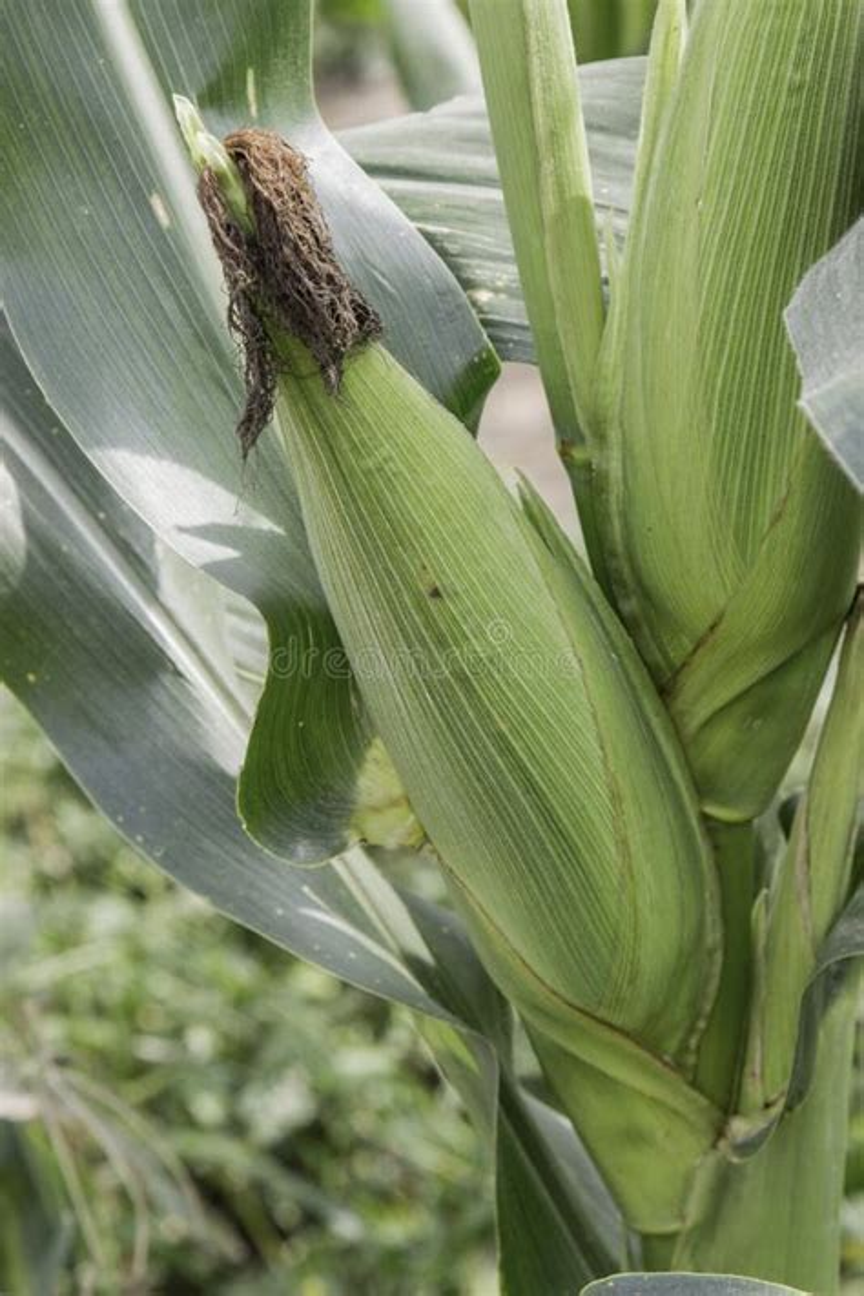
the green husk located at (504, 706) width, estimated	6 centimeters
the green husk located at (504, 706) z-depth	58 centimeters
